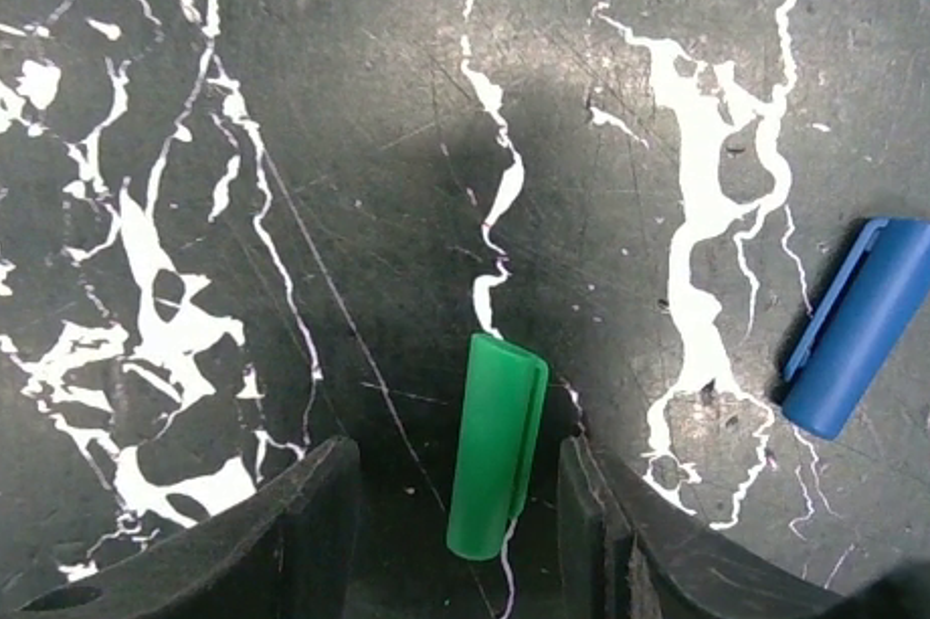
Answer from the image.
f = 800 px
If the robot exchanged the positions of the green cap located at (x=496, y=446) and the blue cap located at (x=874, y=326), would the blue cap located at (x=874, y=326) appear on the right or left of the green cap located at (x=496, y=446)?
Left

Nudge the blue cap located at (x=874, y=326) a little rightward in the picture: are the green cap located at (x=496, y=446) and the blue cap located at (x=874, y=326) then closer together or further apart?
Further apart

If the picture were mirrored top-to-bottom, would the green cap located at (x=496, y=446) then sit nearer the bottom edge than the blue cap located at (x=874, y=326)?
No

